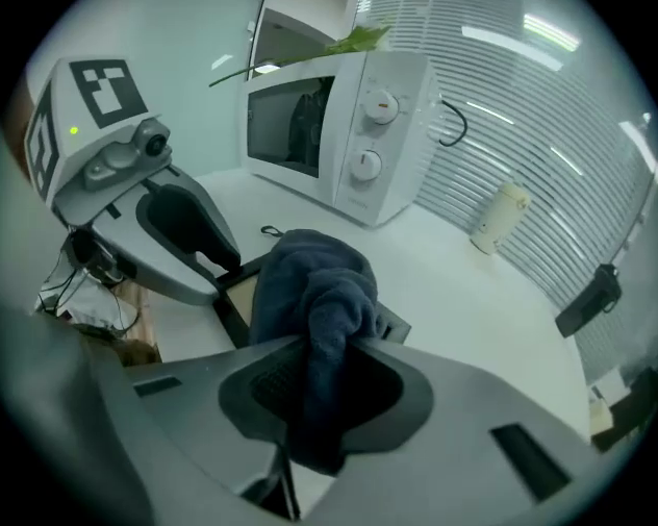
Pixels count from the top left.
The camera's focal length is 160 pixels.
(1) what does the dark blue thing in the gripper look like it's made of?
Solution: it looks like soft, fuzzy fabric, like a towel.
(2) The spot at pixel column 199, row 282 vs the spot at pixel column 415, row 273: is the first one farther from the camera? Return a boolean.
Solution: false
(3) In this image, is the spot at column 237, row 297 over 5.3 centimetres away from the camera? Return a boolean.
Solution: true
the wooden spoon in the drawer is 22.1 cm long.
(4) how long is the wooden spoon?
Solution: 22.1 cm
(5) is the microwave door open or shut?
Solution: it's shut
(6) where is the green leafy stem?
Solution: on top of the microwave
